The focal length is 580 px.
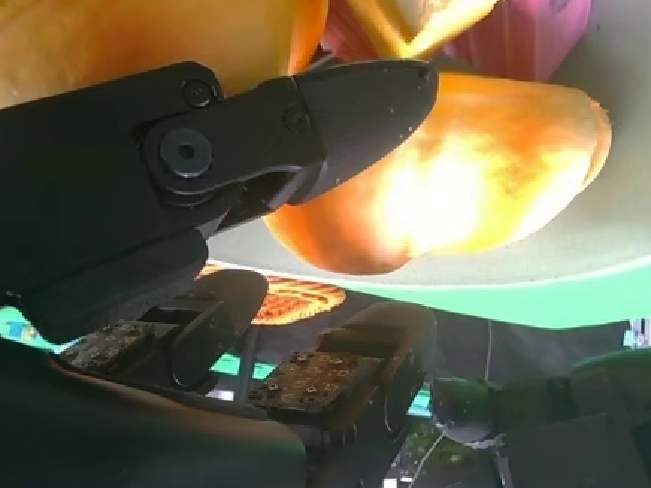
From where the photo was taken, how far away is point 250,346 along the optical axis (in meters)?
0.89

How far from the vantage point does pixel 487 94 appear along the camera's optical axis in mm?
134

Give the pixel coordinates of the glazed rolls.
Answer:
(459,178)

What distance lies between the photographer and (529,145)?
0.428 ft

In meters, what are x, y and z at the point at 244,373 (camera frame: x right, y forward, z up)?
(-0.126, 0.886, -0.201)

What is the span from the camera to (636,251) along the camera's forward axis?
16.4 cm

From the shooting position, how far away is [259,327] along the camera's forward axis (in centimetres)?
89.7

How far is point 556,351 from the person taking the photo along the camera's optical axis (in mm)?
1079

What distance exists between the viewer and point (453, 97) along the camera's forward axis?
5.23 inches

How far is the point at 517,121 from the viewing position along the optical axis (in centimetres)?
13.1

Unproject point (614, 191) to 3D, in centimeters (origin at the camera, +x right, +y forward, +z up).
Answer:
(8.6, 17.5, 1.5)
